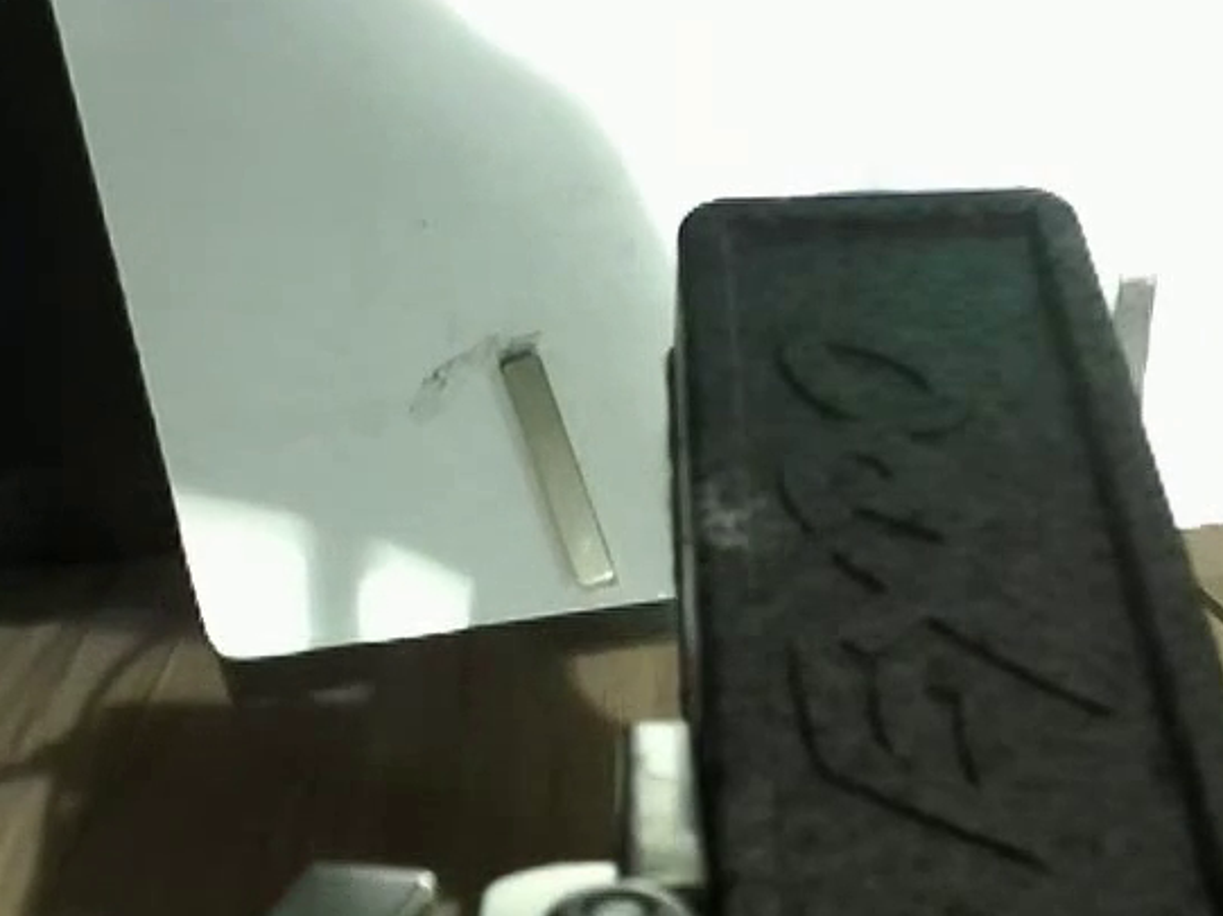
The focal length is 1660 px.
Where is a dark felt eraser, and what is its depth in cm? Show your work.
Pixel: (937, 611)
Endpoints: (693, 742), (1206, 615)
Span in the image = sqrt((1206 - 693)^2 + (742 - 615)^2) = 528 px
Real span ≈ 5.0 cm
Distance = focal length * real span / span in the image = 1660 * 5.0 / 528 = 15.7 cm
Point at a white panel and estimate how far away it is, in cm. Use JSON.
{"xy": [586, 46], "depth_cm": 36.8}
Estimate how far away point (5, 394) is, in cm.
44.0
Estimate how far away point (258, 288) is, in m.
0.381
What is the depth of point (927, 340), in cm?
17.6
